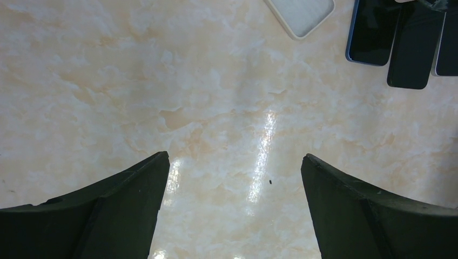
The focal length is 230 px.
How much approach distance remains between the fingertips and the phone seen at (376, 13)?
10.4 inches.
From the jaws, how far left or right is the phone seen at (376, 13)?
Right by 8.2 inches.
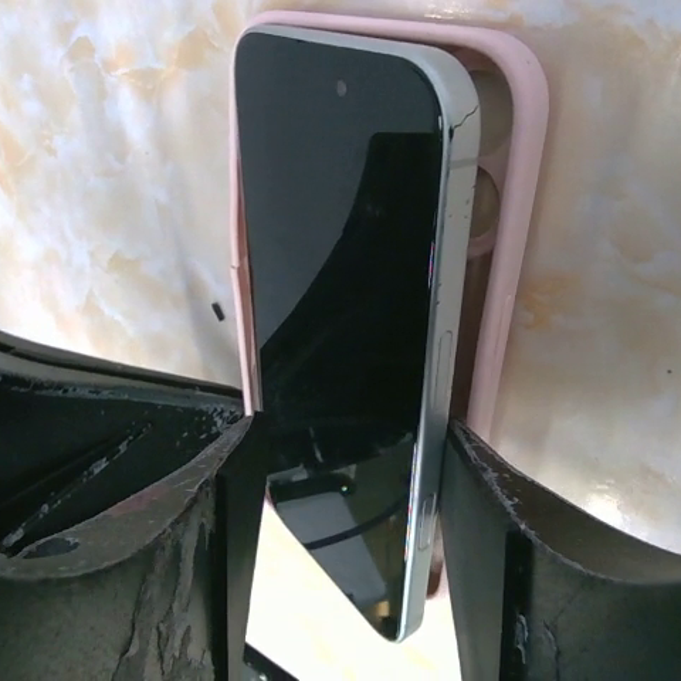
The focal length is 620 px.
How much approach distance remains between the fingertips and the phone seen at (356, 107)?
1.3 inches.
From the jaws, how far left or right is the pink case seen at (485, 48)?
Right by 1.0 inches.
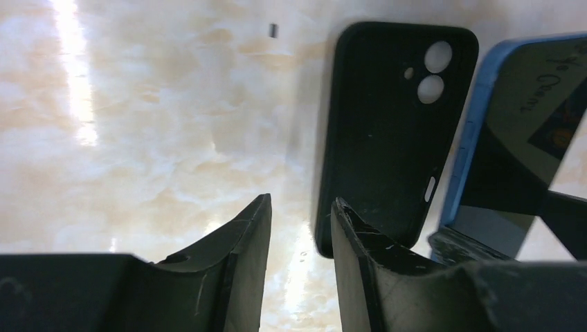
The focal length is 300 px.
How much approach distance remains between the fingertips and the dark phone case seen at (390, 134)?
1.9 inches.
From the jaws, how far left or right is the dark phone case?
Right by 2.2 inches.
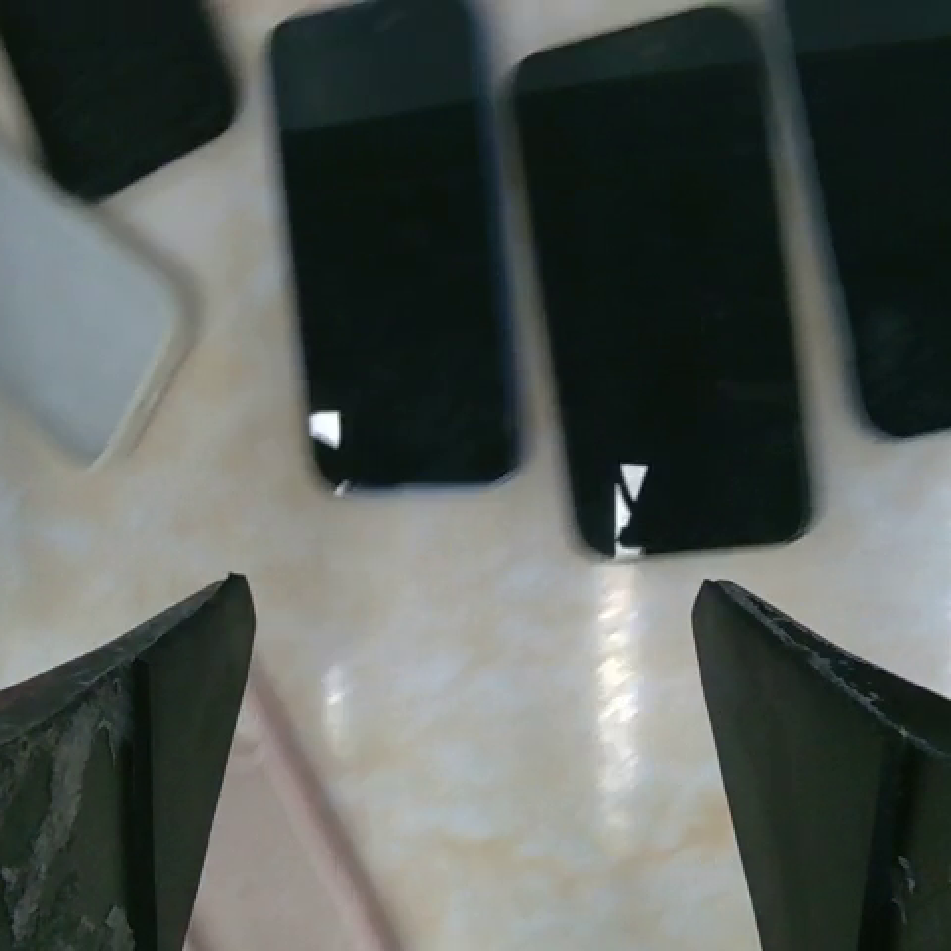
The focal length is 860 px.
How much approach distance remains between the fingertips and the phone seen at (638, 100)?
5.9 inches.
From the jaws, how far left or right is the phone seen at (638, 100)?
Right by 1.7 inches.
